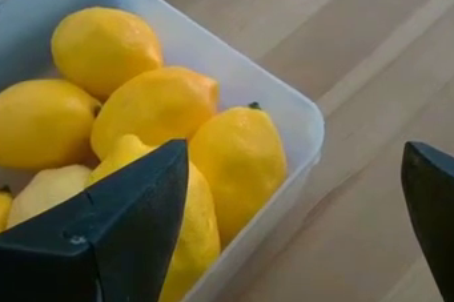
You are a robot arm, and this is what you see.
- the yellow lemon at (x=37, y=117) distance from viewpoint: 21.5 cm.
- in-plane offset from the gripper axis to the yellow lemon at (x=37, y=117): Left 11.8 cm and down 3.1 cm.
